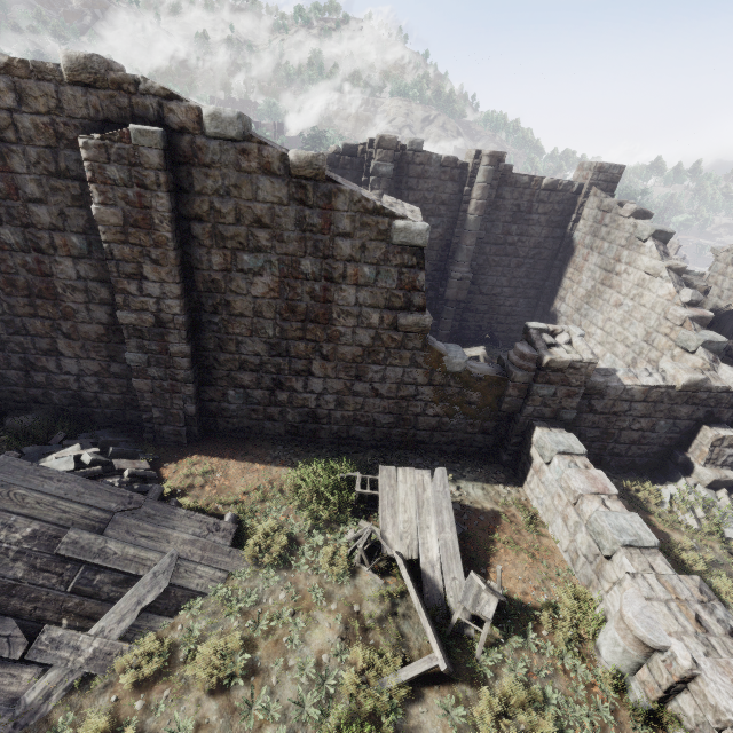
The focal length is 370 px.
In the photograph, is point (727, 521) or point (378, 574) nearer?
point (378, 574)

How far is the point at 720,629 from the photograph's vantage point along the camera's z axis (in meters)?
5.21

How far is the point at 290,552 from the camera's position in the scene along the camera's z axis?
6.95m

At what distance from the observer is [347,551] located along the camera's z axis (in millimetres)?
7125

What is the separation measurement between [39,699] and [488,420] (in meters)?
9.40

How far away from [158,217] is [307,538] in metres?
6.62

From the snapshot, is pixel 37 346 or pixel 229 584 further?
pixel 37 346

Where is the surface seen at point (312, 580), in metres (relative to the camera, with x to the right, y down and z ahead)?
(-0.97, 3.80, 6.52)

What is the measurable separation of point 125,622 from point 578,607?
298 inches

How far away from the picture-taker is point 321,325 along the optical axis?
8.25 meters

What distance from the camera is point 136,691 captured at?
4855mm

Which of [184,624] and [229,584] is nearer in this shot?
[184,624]

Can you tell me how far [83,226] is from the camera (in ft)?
23.0

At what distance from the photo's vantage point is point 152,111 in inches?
243

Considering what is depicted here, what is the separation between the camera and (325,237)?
731 centimetres

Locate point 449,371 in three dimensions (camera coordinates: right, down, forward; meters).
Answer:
(2.02, 0.13, 8.91)

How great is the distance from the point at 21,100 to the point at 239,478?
25.8 ft

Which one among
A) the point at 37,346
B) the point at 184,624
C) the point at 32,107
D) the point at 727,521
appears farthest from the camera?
the point at 727,521

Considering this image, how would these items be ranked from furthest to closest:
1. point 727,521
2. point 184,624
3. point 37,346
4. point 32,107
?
point 727,521, point 37,346, point 32,107, point 184,624

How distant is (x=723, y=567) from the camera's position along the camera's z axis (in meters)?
7.97

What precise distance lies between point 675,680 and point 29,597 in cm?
890

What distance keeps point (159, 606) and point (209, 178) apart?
725cm

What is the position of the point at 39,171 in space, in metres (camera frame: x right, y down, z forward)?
(-5.84, -3.49, 6.54)
